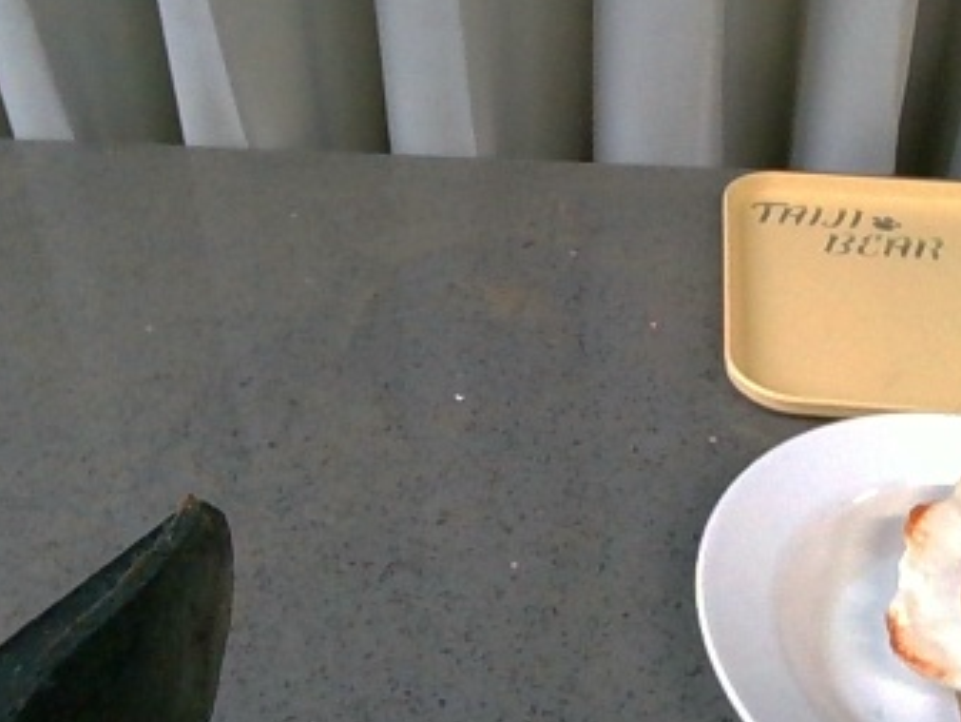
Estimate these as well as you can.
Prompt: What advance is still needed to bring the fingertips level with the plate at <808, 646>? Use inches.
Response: 7.9

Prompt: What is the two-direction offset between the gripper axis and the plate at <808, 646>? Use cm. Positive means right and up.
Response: (+7.1, -22.7)

